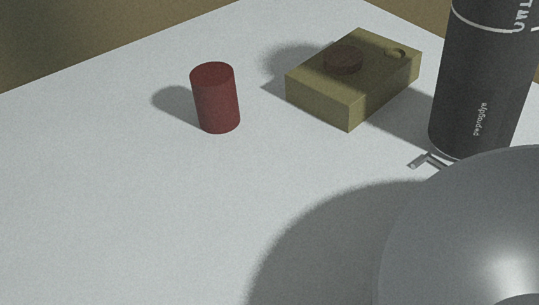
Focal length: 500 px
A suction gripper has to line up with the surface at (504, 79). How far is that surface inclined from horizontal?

90 degrees.

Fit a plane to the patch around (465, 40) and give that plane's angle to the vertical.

0 degrees.

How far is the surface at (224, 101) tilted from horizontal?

90 degrees.

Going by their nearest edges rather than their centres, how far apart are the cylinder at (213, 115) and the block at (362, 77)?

3.9 cm.

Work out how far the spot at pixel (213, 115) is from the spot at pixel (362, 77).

11.1 cm.

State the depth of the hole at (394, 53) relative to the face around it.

0.3 cm.

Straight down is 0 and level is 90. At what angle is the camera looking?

47 degrees.

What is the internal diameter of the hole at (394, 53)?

1.6 cm.

